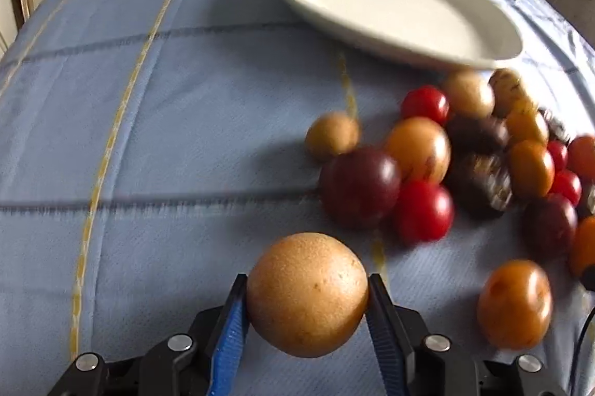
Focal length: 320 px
- Suppose the tan round fruit @ column 307, row 289 gets packed so it sits right over the red tomato @ column 422, row 215. In the photo, does the tan round fruit @ column 307, row 289 move left or right?
= right
- Seen from the camera, does reaching the red tomato @ column 422, row 215 from its left put the hand between the tan round fruit @ column 307, row 289 and the red tomato @ column 422, row 215?
= yes
